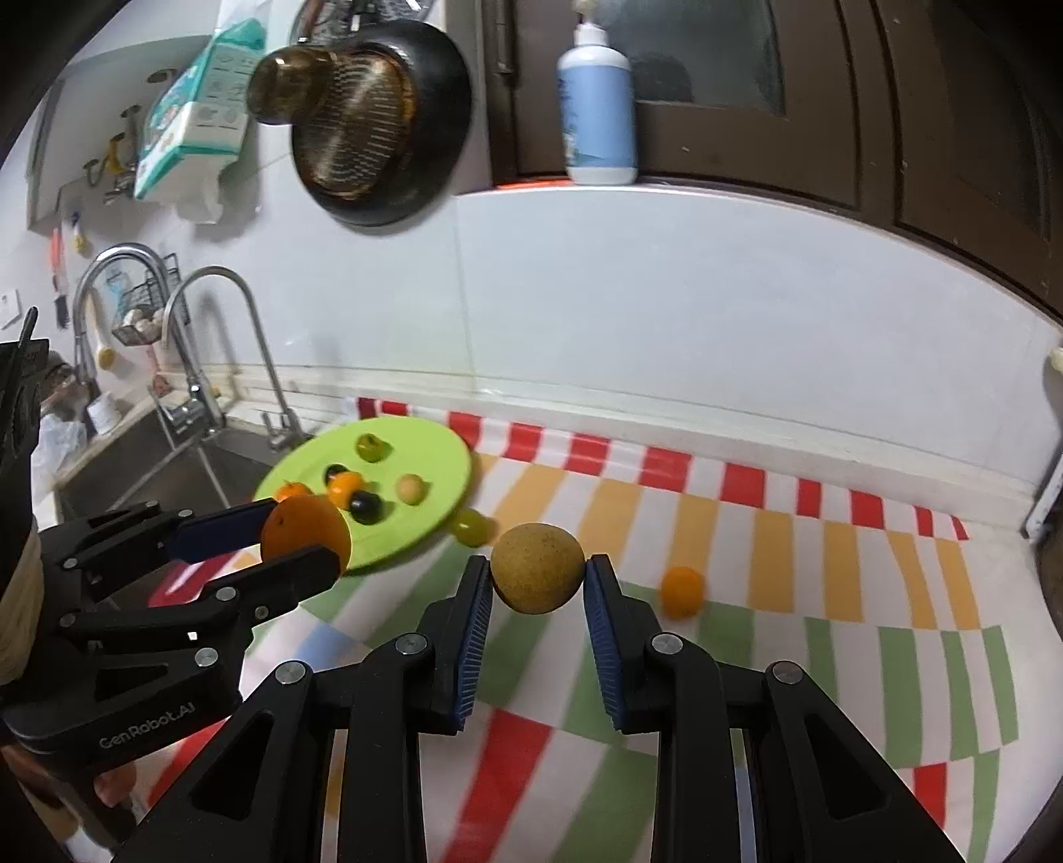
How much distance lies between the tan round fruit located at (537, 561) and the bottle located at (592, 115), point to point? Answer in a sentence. In the real scene, the tan round fruit located at (537, 561) and the bottle located at (592, 115) are separated by 13.0 inches, point to point.
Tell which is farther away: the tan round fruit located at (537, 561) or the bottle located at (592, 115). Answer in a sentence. Of the tan round fruit located at (537, 561) and the bottle located at (592, 115), the camera is farther from the bottle.
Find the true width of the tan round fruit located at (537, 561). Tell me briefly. The tan round fruit located at (537, 561) measures 1.0 inches across.
